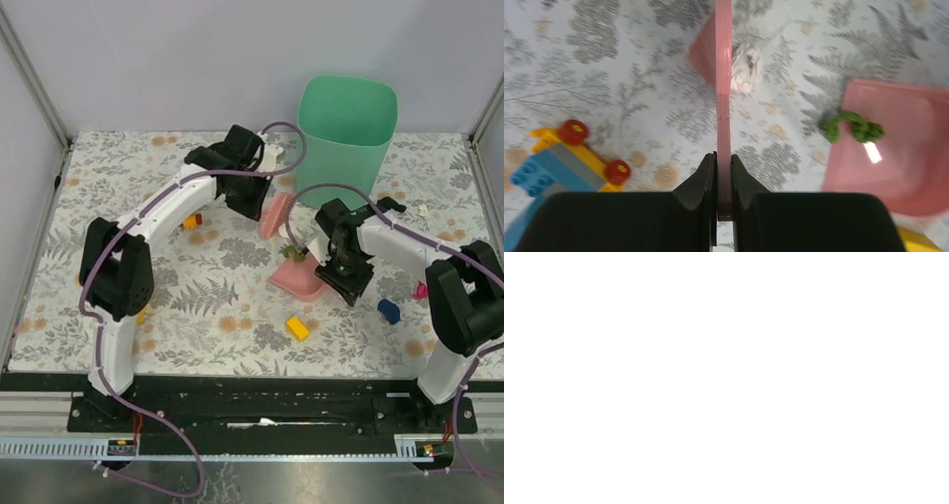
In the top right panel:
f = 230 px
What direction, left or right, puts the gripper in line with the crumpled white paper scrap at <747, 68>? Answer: Right, judging by the image.
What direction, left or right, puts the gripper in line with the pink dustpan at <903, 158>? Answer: Right, judging by the image.
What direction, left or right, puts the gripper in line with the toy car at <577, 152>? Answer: Left, judging by the image.
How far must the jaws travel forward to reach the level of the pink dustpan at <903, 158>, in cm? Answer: Approx. 6.0cm.
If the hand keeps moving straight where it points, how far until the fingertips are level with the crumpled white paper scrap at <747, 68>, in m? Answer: 0.106m more.
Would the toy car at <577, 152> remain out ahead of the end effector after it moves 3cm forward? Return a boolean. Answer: True
